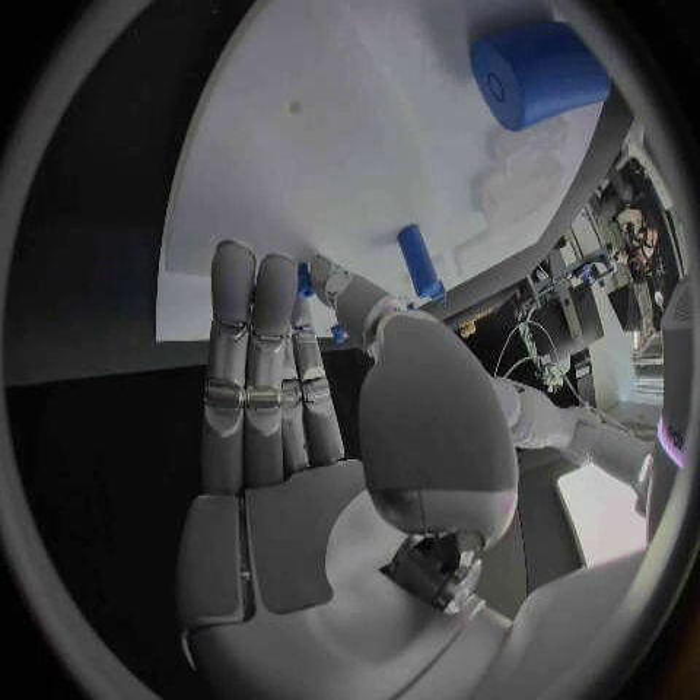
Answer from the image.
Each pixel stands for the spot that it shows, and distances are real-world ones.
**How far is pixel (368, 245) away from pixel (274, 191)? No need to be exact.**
0.08 meters

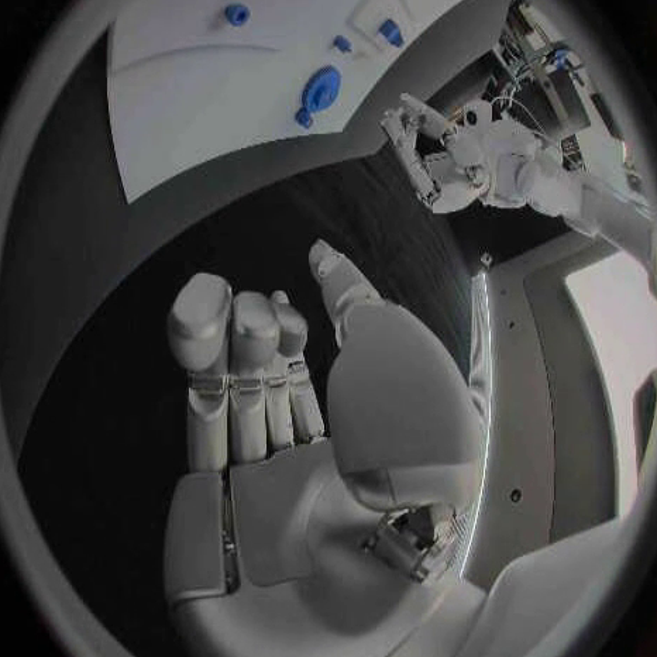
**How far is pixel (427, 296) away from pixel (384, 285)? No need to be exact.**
0.56 meters

